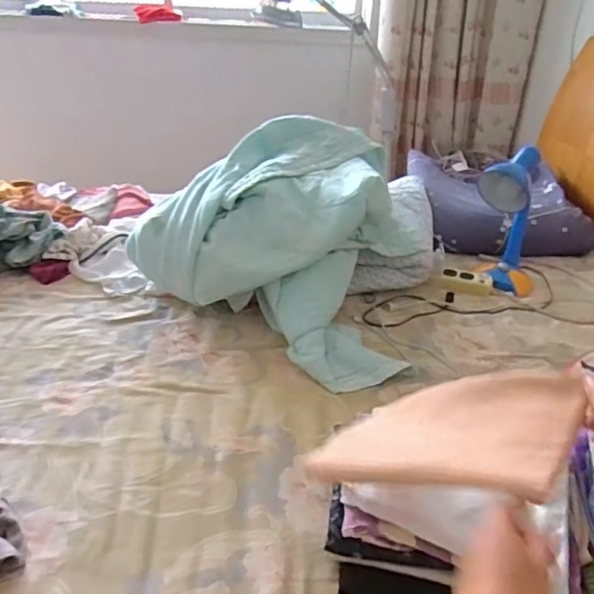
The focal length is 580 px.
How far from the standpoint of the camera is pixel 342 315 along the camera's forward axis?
1.311 m

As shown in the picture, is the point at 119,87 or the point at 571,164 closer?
the point at 571,164

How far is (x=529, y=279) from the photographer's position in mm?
1530

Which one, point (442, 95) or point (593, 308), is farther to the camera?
point (442, 95)

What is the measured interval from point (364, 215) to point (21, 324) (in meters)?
0.748

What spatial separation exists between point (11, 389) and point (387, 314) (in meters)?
0.780

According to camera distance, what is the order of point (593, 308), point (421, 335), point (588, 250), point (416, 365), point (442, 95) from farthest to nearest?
point (442, 95)
point (588, 250)
point (593, 308)
point (421, 335)
point (416, 365)

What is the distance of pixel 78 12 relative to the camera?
8.193ft

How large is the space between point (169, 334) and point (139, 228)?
0.819 feet

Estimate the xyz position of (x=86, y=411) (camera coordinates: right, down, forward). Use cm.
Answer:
(-35.5, 19.4, 97.8)

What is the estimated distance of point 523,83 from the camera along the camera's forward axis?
2437mm

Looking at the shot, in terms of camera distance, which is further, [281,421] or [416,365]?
[416,365]

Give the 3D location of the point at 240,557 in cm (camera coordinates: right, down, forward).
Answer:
(-7.4, 34.0, 75.7)

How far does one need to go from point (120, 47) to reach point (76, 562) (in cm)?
242.0

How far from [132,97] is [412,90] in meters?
1.290

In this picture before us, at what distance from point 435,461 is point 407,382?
508 mm

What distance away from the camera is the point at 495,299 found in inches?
56.53

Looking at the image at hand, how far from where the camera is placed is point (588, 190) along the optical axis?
1.732 metres

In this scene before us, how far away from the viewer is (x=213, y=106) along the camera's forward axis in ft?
8.921

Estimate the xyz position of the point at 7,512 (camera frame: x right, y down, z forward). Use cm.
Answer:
(-38.3, 28.6, 76.6)

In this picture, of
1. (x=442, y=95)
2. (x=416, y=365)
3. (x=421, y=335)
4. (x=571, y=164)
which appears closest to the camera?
(x=416, y=365)

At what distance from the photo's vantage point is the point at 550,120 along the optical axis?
2011 mm

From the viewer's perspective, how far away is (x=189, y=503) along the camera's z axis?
82.4 centimetres
